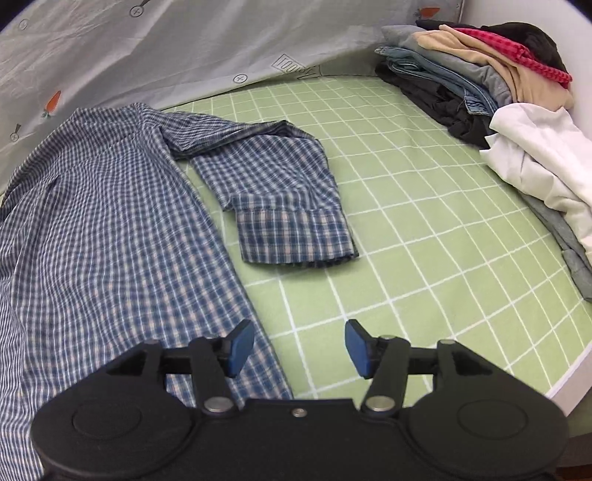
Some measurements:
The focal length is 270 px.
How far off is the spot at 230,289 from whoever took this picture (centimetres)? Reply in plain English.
Maybe 20.2cm.
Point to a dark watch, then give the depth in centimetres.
There isn't a dark watch in this view.
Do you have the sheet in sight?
yes
